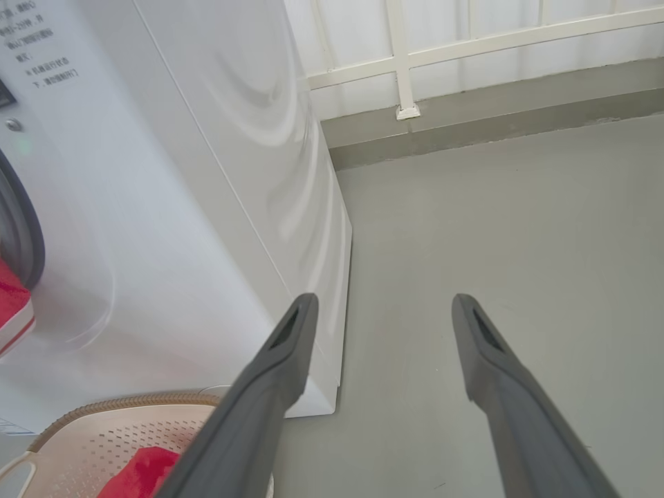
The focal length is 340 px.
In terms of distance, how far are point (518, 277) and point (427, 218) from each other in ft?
0.823

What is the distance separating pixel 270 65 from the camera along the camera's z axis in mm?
417

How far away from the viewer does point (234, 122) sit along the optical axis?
0.311 m

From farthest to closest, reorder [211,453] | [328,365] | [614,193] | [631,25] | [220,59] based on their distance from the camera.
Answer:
[631,25] > [614,193] > [328,365] > [220,59] > [211,453]

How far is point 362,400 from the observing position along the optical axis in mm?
482

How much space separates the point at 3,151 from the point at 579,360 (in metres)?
0.631

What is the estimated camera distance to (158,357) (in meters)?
0.382

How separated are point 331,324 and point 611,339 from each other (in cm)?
39.9

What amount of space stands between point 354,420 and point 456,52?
94.4 centimetres

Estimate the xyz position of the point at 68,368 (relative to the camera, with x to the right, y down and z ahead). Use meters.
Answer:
(-0.298, 0.136, 0.412)

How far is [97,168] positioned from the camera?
231mm

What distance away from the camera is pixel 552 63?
97.7 centimetres

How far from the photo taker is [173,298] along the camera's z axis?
313 millimetres

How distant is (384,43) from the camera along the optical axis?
3.106 ft

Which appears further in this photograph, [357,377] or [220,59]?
[357,377]

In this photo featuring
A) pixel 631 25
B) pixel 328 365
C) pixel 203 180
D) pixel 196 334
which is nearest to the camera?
pixel 203 180

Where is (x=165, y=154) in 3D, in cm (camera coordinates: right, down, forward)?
(-10.4, -6.0, 22.5)

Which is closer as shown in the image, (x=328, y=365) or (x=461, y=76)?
(x=328, y=365)

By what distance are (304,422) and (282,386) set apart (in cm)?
46.6

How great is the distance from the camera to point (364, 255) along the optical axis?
71.7 centimetres

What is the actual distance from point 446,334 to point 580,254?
0.287m

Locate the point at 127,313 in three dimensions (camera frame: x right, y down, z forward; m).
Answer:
(-0.188, 0.060, 0.334)

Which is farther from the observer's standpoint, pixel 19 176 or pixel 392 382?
pixel 392 382
